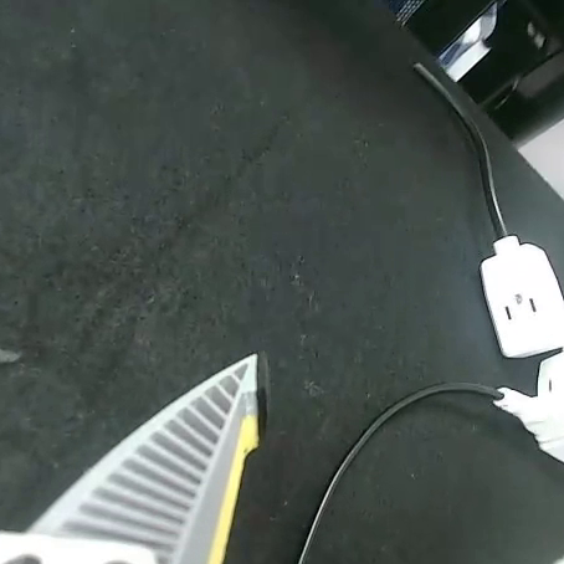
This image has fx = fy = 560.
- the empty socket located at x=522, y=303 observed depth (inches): 10.4
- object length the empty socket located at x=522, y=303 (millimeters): 59
